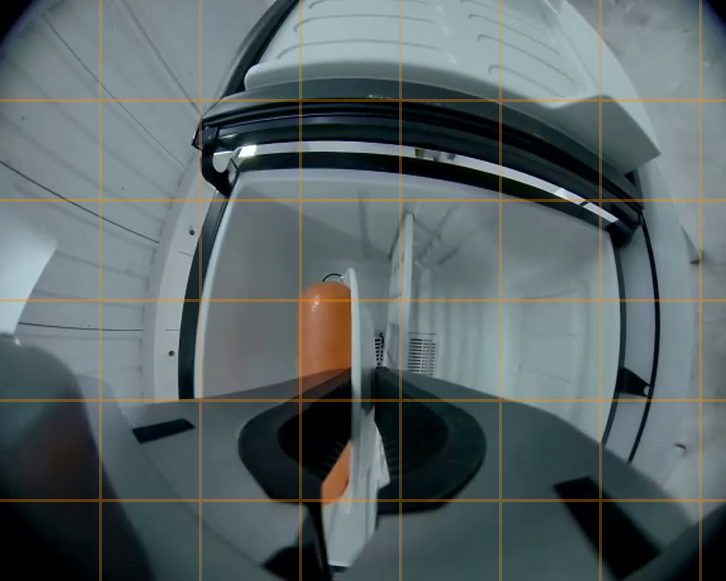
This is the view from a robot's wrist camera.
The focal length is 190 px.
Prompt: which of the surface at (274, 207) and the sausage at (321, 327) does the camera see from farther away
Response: the surface at (274, 207)

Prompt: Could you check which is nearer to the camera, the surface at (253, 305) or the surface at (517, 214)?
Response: the surface at (517, 214)

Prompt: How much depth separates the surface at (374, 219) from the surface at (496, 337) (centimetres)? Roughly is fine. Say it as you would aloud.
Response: twelve centimetres

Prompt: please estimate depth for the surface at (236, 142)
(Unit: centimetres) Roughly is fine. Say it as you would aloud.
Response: ten centimetres

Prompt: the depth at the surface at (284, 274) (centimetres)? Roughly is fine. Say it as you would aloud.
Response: twenty-four centimetres

